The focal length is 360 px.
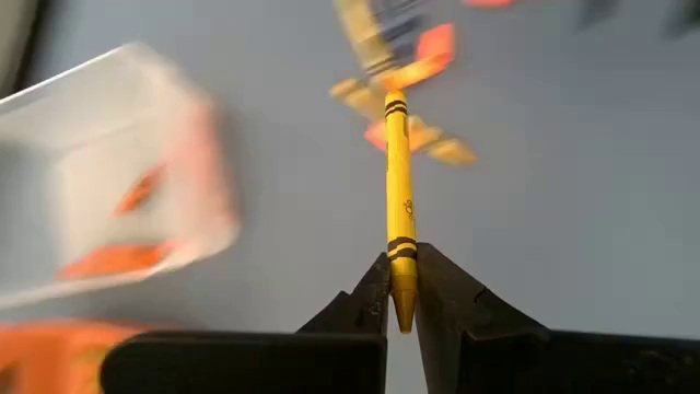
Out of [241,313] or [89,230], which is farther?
[89,230]

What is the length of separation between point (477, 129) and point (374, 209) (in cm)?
7.6

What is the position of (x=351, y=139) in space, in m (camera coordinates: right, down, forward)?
(-0.001, -0.038, 0.223)

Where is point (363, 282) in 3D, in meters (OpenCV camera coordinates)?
(0.002, 0.018, 0.078)

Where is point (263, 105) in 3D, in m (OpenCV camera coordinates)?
(-0.062, -0.065, 0.242)

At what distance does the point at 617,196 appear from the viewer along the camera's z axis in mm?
182

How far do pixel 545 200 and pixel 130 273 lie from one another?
0.949ft

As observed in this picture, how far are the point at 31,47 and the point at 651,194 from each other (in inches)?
18.26

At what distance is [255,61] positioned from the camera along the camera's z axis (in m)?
0.25

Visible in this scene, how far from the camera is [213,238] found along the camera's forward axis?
23.1 cm

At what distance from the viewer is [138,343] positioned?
0.03 meters

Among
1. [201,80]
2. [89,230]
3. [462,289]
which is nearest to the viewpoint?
[462,289]

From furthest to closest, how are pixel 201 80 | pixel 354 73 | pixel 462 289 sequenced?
pixel 201 80 > pixel 354 73 > pixel 462 289

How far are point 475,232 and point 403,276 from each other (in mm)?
124

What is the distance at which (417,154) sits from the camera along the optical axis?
211 millimetres

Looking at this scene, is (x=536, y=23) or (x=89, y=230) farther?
(x=89, y=230)

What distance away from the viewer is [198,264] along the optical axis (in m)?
0.25

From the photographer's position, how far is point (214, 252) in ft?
0.79

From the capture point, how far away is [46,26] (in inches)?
12.00

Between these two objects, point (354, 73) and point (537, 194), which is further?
point (354, 73)

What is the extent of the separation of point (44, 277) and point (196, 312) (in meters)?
0.15

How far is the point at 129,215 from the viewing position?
0.27 metres

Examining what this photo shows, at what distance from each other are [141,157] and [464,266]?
24.5 cm
